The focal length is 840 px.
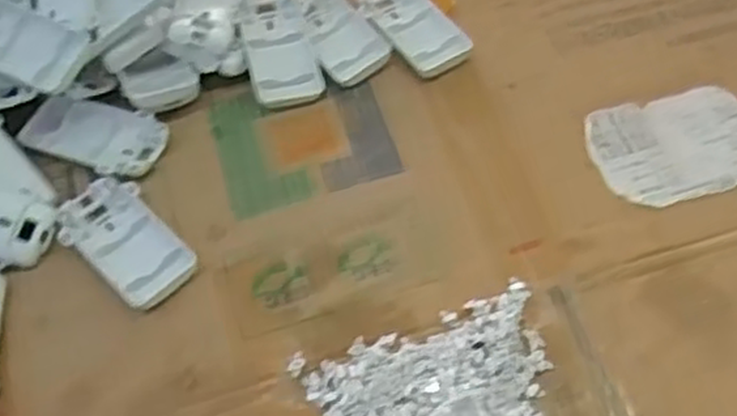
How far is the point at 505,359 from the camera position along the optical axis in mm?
469

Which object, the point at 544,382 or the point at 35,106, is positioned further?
the point at 35,106

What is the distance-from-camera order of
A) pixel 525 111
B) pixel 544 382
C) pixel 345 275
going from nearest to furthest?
pixel 544 382 < pixel 345 275 < pixel 525 111

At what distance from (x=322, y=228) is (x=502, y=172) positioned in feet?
0.405

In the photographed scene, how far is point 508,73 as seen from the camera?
1.955 ft

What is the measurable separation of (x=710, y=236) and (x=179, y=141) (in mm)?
349

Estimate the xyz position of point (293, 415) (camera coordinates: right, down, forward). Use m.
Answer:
(-0.041, 0.115, 0.472)

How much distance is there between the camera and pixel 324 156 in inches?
22.11

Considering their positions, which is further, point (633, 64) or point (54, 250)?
point (633, 64)

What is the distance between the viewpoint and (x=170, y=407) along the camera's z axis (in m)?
0.478

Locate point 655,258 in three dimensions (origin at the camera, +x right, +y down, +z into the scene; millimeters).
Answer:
(176, 31, 503)

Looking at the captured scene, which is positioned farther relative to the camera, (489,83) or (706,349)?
(489,83)

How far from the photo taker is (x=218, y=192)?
55.0cm

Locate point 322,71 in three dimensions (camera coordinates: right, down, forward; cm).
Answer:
(-3.2, -9.4, 58.4)

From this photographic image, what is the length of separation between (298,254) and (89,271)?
0.125 metres

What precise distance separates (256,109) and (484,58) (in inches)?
6.53

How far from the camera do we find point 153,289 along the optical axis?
0.505 metres

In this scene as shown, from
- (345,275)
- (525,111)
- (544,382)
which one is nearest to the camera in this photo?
(544,382)

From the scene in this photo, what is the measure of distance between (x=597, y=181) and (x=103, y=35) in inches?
13.16

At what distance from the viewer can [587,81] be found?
58.4 cm

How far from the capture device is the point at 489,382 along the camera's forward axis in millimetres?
461

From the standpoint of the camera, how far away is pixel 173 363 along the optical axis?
1.613 feet

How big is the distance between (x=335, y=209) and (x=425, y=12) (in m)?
0.171
